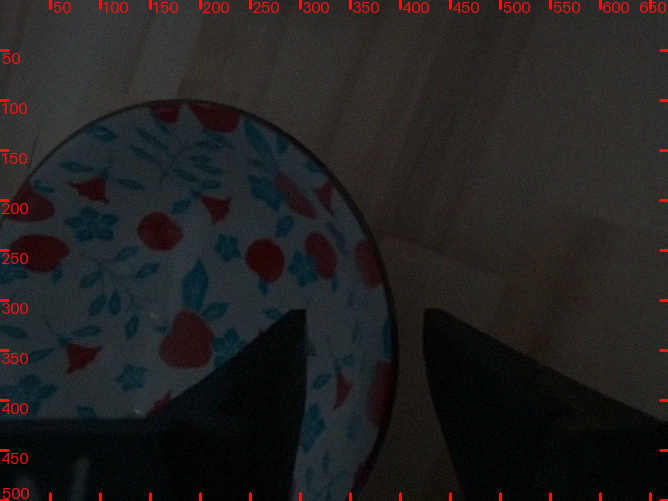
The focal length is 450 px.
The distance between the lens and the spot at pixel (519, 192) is 14.1 centimeters.
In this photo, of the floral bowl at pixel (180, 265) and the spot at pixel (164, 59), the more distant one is the spot at pixel (164, 59).
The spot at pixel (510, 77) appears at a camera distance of 14.3 centimeters.
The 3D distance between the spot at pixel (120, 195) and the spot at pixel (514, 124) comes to 12.2 centimeters.
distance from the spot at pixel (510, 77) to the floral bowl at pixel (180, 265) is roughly 12.3 centimeters
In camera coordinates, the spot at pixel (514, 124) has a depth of 14.2 centimeters.
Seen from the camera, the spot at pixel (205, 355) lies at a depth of 14.9 centimeters.
